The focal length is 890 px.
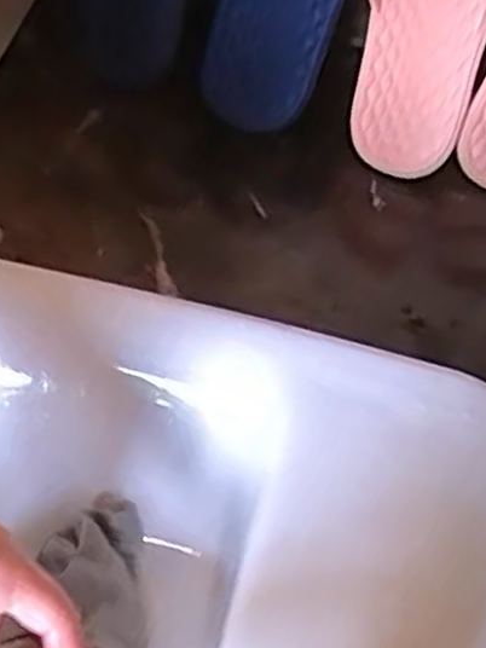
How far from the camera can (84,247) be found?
664mm

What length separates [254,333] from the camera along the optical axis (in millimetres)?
494

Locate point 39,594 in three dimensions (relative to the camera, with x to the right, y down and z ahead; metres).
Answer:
(-0.088, 0.117, 0.380)

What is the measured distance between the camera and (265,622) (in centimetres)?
42.3

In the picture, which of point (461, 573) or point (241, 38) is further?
point (241, 38)

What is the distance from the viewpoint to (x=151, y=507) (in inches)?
20.28

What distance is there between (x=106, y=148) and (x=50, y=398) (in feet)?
0.85

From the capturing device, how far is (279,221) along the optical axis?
667mm

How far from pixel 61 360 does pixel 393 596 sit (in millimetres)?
225

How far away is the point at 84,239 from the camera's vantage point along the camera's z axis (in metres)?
0.67

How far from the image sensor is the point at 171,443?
0.51 metres

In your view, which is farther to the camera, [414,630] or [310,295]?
[310,295]

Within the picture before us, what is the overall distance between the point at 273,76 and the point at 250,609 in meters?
0.44

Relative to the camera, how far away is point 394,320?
644 millimetres

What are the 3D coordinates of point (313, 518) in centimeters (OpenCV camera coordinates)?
(3.6, 9.9, 45.2)

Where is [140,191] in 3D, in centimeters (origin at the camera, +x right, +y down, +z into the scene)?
(-7.8, -10.0, 68.2)

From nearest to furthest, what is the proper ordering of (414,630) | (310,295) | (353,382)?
(414,630), (353,382), (310,295)

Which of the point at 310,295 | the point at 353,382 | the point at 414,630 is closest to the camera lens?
the point at 414,630

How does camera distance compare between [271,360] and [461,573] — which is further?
[271,360]

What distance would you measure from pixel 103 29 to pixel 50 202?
180 mm

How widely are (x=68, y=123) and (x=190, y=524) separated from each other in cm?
35.8

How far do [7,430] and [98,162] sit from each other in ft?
0.85

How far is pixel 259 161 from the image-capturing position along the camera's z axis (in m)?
0.69
